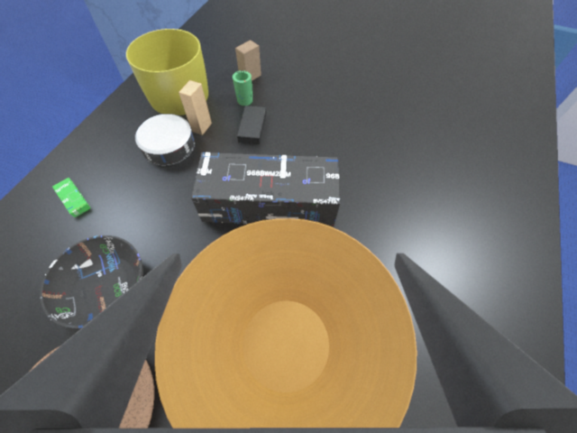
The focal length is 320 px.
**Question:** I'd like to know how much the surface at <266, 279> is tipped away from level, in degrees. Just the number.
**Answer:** 47

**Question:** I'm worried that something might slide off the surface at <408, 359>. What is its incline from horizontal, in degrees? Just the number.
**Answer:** 52

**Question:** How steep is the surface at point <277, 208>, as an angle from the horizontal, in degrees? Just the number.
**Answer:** 90

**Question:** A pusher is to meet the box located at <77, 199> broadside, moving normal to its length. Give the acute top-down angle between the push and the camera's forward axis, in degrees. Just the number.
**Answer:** 48

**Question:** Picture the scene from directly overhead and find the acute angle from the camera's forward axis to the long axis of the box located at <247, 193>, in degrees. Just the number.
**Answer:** 89

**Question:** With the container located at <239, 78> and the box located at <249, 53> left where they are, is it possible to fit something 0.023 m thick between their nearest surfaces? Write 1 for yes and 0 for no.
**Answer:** 1

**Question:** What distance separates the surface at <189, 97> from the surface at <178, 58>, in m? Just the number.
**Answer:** 0.168

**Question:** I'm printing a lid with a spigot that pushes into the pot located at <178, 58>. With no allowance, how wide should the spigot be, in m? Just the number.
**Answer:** 0.114

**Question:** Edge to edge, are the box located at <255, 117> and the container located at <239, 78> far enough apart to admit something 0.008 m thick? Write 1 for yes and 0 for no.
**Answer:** 1

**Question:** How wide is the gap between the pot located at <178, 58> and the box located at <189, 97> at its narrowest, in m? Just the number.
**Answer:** 0.023

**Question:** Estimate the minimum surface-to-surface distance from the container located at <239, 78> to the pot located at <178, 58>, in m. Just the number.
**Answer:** 0.050

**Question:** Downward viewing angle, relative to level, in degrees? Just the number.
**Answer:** 59

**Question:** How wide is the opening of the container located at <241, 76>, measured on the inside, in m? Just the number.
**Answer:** 0.023

